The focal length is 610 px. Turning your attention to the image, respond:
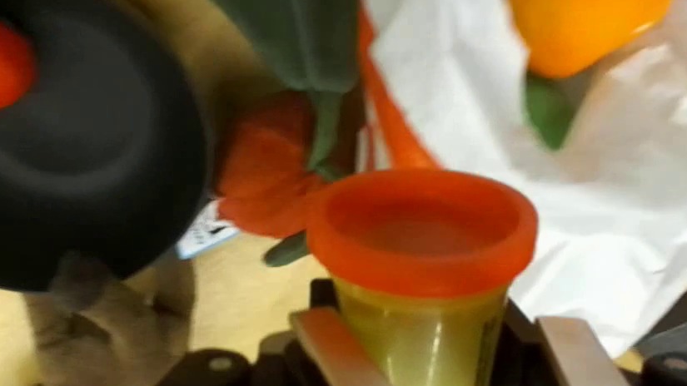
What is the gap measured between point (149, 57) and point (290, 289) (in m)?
0.199

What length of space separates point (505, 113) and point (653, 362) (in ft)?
0.366

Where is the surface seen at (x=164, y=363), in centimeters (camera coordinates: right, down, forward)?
(-11.0, 10.5, 36.1)

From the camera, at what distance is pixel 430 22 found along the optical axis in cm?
20.5

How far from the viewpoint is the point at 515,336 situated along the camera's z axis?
141 mm

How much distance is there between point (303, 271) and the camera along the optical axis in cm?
43.2

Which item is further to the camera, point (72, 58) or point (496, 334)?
point (72, 58)

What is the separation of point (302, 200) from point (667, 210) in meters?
0.169

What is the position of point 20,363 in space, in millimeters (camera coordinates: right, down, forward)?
(-242, 128, 434)

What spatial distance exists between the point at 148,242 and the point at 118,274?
0.024 metres

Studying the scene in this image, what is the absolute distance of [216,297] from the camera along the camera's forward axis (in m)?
0.434

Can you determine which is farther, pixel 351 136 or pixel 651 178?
pixel 351 136

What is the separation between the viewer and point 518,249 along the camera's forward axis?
0.392ft

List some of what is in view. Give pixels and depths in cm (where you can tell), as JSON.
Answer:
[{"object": "big green leaf", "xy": [298, 10], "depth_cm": 29.9}, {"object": "yellow cup", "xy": [421, 289], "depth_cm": 11.2}, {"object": "black bowl", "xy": [109, 140], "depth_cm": 34.9}, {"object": "brown toy animal", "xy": [102, 348], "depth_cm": 34.7}, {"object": "white plastic bag", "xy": [592, 215]}]

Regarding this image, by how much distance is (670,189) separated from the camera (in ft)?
0.934

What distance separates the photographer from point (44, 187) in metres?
0.354

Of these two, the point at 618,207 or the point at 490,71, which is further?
the point at 618,207

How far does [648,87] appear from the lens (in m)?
0.302
